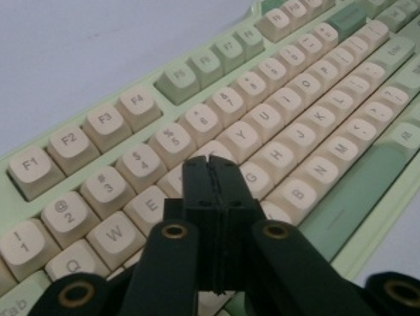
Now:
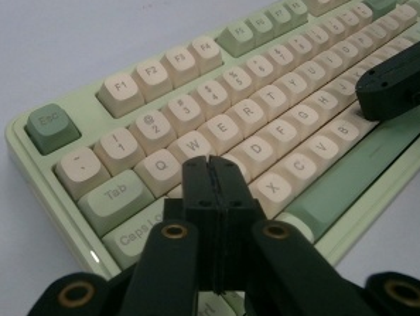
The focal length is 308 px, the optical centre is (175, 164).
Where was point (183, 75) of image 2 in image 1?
[109, 138]
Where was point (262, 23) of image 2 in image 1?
[207, 61]
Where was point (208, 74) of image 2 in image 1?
[144, 129]
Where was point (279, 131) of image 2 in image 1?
hidden
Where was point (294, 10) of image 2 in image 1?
[247, 40]
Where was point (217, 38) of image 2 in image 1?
[156, 83]
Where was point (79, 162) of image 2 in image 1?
out of view
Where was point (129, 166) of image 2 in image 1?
[40, 266]
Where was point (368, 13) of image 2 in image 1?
[333, 35]
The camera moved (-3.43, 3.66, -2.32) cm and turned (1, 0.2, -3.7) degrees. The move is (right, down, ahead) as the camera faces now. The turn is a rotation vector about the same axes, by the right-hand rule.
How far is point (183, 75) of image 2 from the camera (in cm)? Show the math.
In image 1: (109, 138)
Lens distortion: small
Corrected for the turn = (109, 138) rotated by (-1, -0.2, 3.7) degrees = (110, 139)
Disparity in x = 110 - 183 = -73 px
Pixels from centre = 110 - 175 = -65 px
Depth = (focal length * move right - pixels from centre * move ahead) / disparity = (308 * (-3.43) - (-65) * (-2.32)) / (-73) = (-1056.44 - 150.8) / (-73) = -1207.24 / (-73) = 16.5 cm
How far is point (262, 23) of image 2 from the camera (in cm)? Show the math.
In image 1: (207, 61)
Lens distortion: small
Corrected for the turn = (207, 61) rotated by (-1, -0.2, 3.7) degrees = (212, 69)
Disparity in x = 212 - 262 = -50 px
Pixels from centre = 212 - 175 = 37 px
Depth = (focal length * move right - pixels from centre * move ahead) / disparity = (308 * (-3.43) - 37 * (-2.32)) / (-50) = (-1056.44 - (-85.84)) / (-50) = -970.6 / (-50) = 19.4 cm
